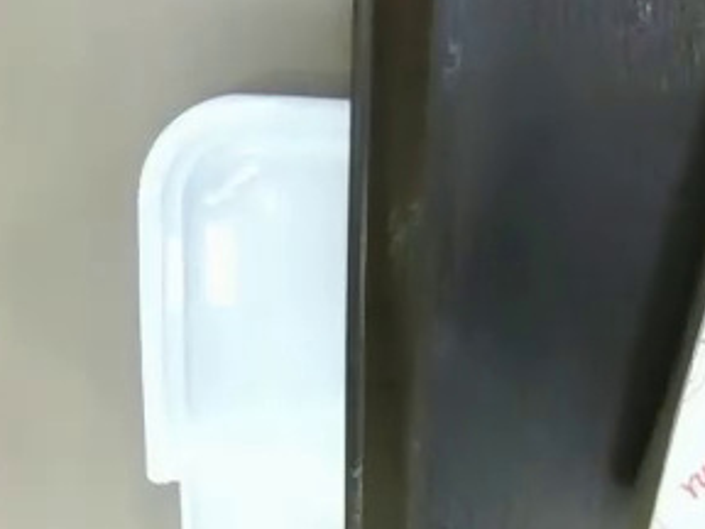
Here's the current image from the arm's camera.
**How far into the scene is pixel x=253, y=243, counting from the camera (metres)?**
That's 0.402m.

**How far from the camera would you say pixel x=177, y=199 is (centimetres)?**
Somewhere near 37.8cm.

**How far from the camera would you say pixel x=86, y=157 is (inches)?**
I'd estimate 15.5in.

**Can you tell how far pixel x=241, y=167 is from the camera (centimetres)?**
Around 38.6cm.

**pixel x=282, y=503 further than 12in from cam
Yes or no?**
yes

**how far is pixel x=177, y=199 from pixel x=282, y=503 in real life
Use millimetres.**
I'd say 166mm.

